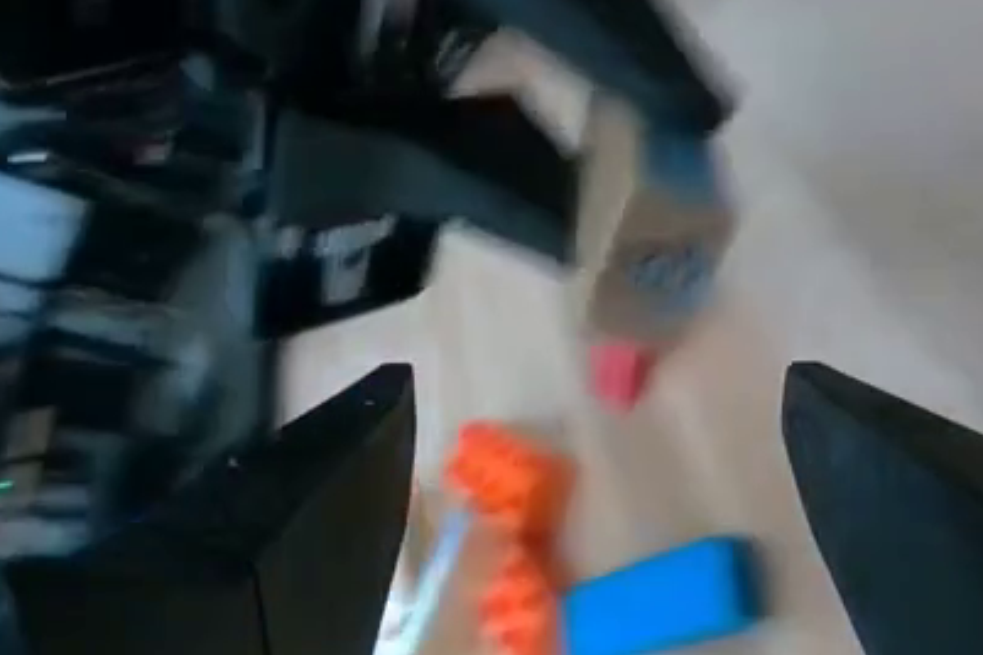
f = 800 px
If the blue block at x=682, y=599 were picked up and set down at the orange block at x=508, y=474, it would have traveled across the image to the left.
In image terms, the vertical direction the blue block at x=682, y=599 must move to reach the orange block at x=508, y=474 is up.
